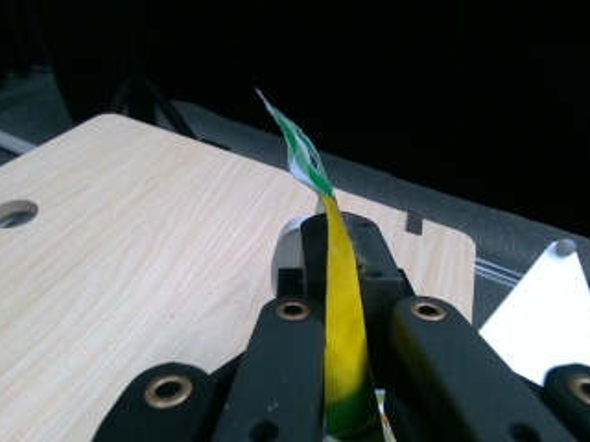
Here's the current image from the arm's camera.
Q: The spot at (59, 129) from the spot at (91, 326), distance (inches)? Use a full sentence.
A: The direct distance between the spot at (59, 129) and the spot at (91, 326) works out to 70.9 in.
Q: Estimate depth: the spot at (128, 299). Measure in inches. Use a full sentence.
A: In this image, the depth of the spot at (128, 299) is roughly 15.3 in.
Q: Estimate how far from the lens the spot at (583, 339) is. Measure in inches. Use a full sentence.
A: The spot at (583, 339) has a depth from the camera of 5.1 in.
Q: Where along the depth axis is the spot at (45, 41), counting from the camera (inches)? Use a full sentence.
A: The spot at (45, 41) is at a depth of 53.1 in.
